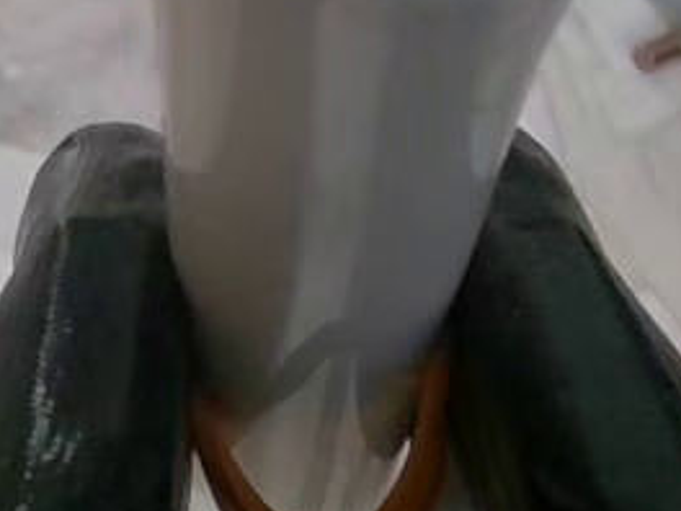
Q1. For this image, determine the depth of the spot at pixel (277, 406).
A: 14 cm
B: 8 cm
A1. B

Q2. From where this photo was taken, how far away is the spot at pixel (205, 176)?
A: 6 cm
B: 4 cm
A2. A

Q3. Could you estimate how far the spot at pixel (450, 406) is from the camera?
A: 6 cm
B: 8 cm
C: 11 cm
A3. B

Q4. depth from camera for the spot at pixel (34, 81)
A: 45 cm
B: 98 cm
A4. B

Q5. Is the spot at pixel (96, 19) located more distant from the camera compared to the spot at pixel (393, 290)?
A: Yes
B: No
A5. A

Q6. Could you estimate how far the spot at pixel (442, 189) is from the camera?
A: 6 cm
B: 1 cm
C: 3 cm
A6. A

